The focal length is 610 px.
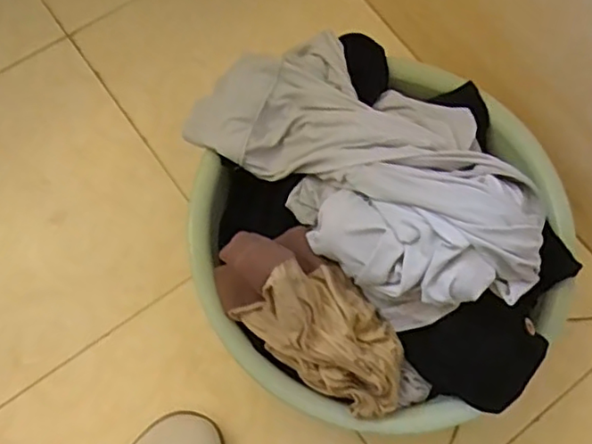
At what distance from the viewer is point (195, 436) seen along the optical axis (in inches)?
20.21

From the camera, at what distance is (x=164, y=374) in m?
0.56

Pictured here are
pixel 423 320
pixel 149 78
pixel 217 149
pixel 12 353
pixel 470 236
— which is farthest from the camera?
pixel 149 78

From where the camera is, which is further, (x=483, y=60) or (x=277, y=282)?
(x=483, y=60)

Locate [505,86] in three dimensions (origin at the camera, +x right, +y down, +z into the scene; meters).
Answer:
(0.205, -0.132, 0.596)

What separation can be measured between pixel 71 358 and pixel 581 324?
49.1 cm

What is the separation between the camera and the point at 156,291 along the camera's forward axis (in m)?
0.59

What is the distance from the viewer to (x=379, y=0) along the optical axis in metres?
0.69

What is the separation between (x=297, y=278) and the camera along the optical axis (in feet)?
1.36

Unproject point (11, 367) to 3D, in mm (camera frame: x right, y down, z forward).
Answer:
(-259, 132, 555)

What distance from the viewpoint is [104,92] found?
0.65m

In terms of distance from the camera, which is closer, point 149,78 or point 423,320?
point 423,320

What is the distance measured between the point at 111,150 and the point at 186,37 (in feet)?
0.48

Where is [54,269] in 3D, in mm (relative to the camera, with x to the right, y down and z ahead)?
(-230, 46, 583)

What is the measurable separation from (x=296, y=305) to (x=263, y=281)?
0.03 metres

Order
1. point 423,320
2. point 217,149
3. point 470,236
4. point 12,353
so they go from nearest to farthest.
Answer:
point 470,236
point 423,320
point 217,149
point 12,353

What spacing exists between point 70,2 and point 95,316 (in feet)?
1.21

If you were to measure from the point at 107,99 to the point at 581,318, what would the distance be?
53.2cm

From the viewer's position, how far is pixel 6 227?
1.933 ft

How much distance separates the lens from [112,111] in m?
0.64

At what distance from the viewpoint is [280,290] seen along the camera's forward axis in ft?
1.31

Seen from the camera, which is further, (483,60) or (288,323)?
(483,60)

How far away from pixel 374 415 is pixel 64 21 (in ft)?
1.78
